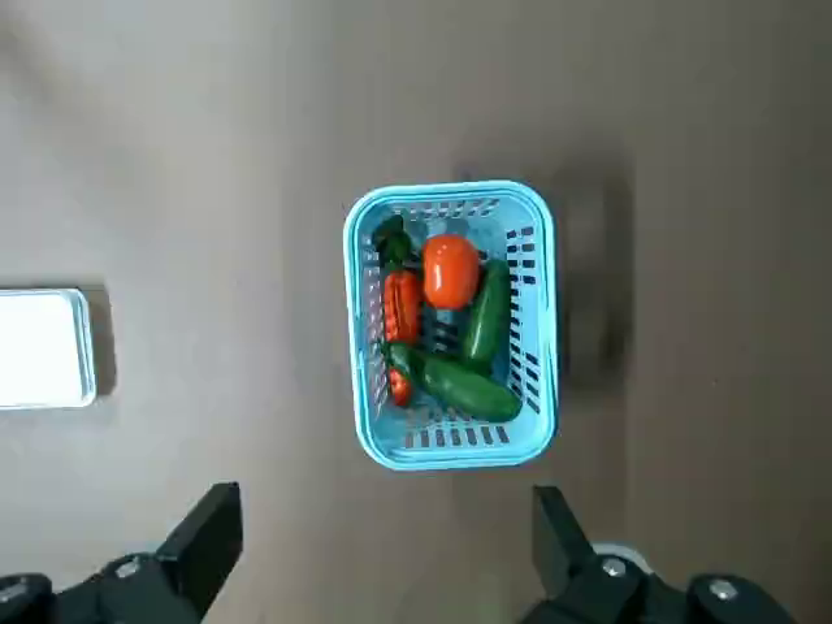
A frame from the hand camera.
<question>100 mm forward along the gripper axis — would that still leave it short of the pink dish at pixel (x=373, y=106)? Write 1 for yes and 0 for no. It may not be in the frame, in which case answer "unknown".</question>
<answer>unknown</answer>
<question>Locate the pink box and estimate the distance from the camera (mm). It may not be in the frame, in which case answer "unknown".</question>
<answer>unknown</answer>
